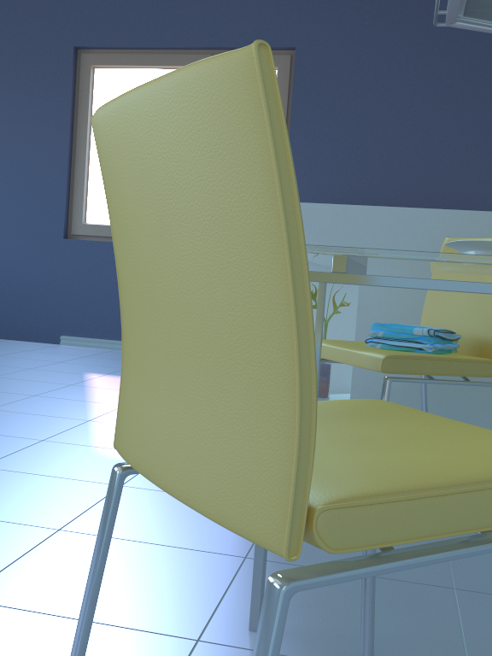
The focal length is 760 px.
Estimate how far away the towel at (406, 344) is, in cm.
200.3
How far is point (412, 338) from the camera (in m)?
1.99
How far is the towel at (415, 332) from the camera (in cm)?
200.4
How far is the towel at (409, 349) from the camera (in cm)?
201.0
